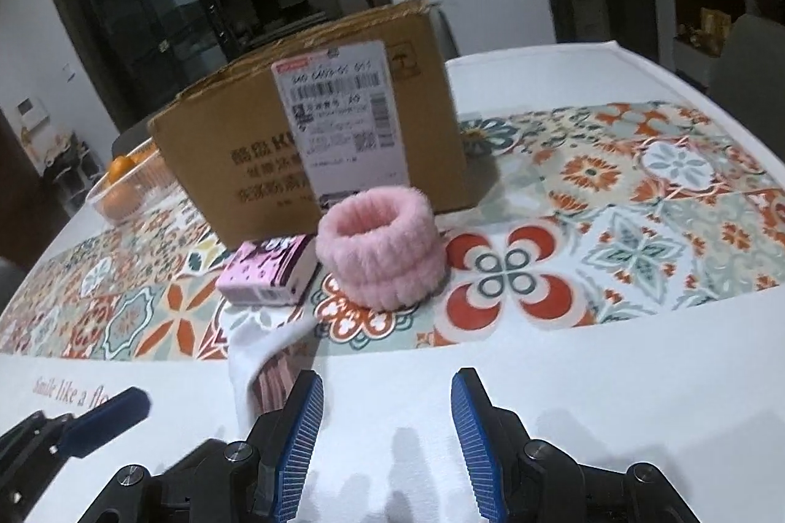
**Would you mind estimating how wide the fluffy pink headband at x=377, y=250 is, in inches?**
From the image, the width of the fluffy pink headband at x=377, y=250 is estimated at 2.7 in.

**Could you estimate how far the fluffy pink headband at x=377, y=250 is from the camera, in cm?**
The fluffy pink headband at x=377, y=250 is at a depth of 20.8 cm.

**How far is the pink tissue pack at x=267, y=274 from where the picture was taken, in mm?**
The distance between the lens and the pink tissue pack at x=267, y=274 is 256 mm.

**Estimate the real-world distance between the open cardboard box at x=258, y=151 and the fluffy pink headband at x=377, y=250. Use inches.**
The fluffy pink headband at x=377, y=250 lies at a distance from the open cardboard box at x=258, y=151 of about 5.1 in.

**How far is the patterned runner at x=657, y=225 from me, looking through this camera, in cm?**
The depth of the patterned runner at x=657, y=225 is 21.4 cm.

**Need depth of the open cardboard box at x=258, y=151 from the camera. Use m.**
The depth of the open cardboard box at x=258, y=151 is 0.258 m.

